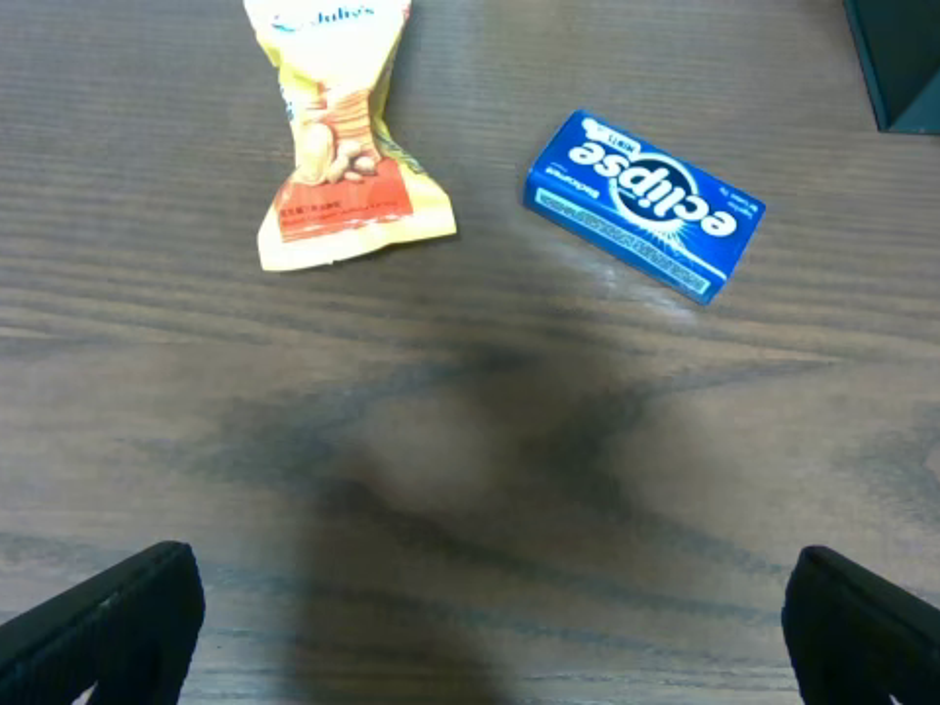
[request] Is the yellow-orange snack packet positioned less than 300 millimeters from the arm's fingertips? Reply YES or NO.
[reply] YES
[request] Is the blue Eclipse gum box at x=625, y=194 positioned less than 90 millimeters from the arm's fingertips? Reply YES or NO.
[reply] NO
